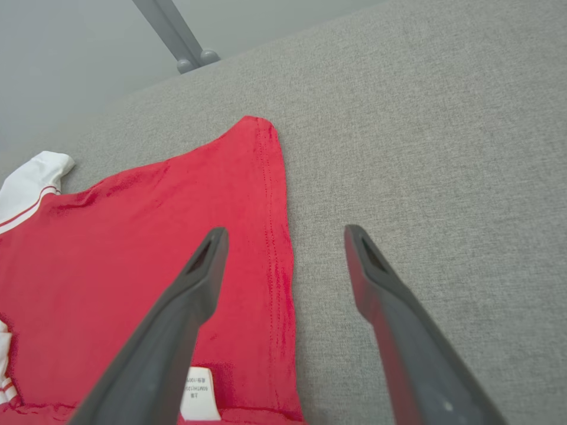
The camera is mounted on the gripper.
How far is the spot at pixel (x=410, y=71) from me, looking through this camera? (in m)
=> Around 0.25m.
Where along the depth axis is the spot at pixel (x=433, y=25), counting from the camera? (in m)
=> Its depth is about 0.27m.
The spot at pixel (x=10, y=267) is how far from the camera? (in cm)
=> It's about 31cm away.
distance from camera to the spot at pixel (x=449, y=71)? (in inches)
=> Close to 9in.
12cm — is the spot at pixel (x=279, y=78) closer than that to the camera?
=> No.
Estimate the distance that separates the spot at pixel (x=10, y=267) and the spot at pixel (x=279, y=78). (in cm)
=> I'd say 37cm.
